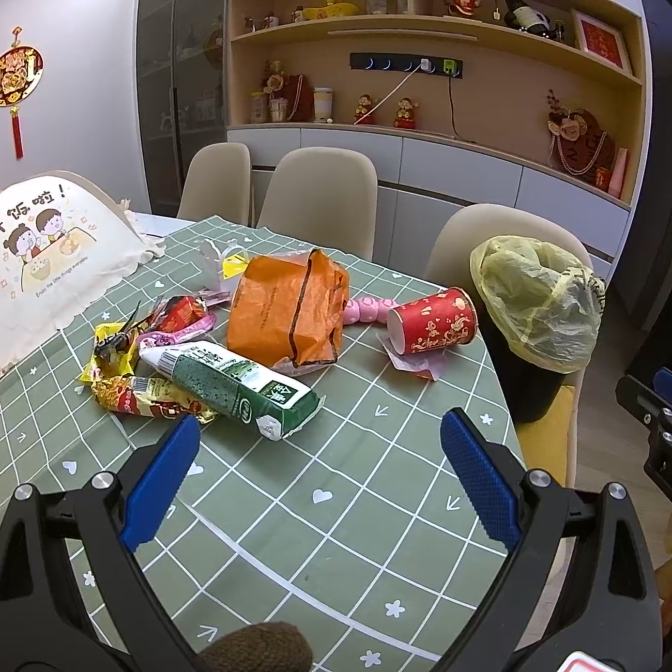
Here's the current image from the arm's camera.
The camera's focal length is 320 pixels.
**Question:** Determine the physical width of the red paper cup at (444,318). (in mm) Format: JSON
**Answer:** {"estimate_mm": 56}

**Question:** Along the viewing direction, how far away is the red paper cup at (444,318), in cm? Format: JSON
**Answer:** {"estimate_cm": 31.1}

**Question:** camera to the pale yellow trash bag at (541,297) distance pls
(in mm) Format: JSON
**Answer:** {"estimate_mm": 347}

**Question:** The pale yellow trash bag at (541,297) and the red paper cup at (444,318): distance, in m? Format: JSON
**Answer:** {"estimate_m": 0.175}

